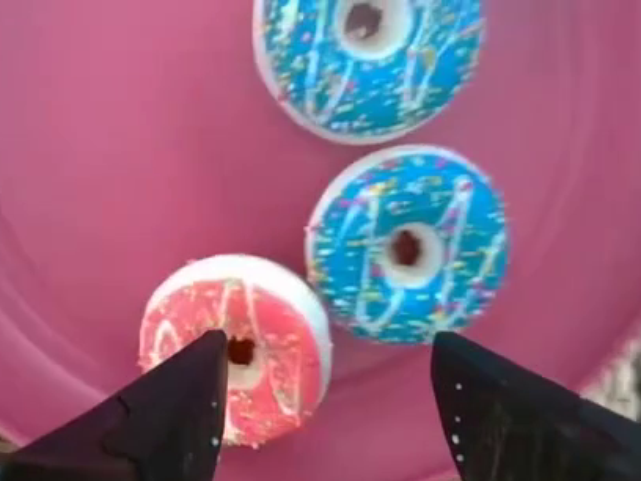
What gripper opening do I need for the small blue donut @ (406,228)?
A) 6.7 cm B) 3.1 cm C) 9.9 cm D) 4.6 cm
D
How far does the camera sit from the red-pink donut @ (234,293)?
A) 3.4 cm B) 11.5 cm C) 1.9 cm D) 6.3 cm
B
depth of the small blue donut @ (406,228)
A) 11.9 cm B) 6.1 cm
A
